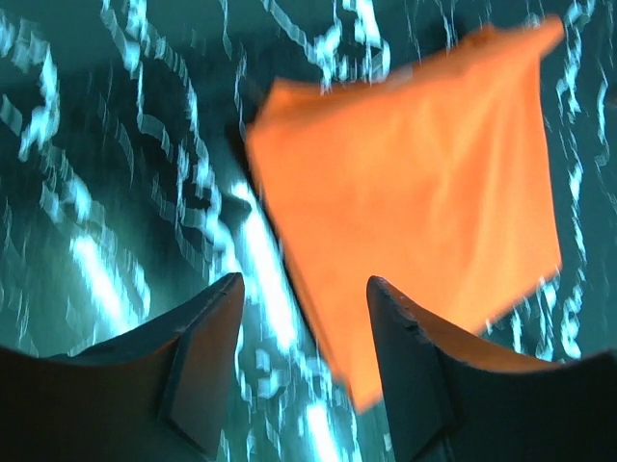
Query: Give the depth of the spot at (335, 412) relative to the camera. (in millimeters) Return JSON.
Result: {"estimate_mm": 293}
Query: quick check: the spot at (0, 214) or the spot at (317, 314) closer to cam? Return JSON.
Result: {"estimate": "spot at (0, 214)"}
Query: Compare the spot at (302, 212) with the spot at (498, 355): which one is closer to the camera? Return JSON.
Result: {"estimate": "spot at (498, 355)"}
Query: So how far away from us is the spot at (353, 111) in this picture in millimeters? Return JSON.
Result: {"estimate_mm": 205}
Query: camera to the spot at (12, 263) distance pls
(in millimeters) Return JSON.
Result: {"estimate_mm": 190}
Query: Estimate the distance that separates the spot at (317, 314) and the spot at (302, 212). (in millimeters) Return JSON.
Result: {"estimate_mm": 67}
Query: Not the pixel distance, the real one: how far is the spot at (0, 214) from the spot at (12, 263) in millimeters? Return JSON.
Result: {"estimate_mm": 26}
